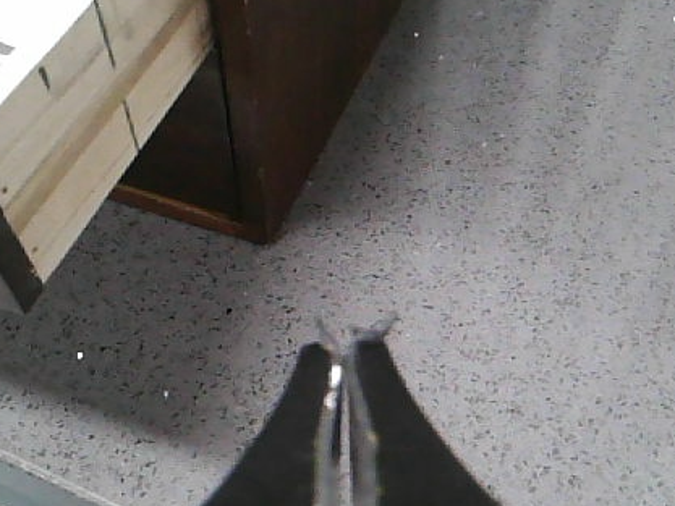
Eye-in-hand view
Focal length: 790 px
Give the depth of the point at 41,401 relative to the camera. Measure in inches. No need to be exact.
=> 13 inches.
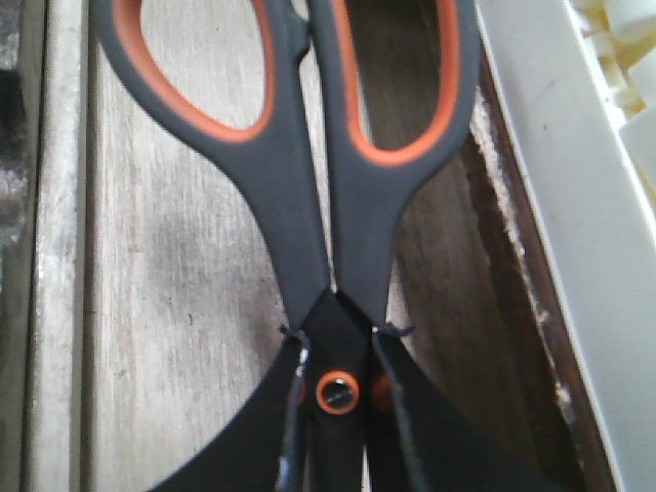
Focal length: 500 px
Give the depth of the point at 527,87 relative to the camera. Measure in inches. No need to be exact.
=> 5 inches.
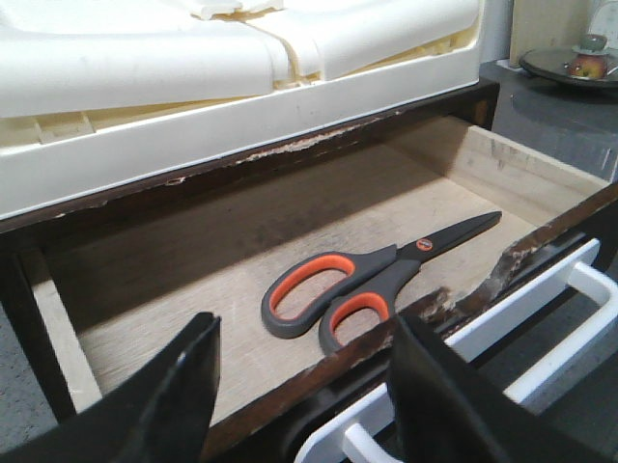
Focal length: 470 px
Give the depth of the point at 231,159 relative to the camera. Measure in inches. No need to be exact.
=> 10 inches.
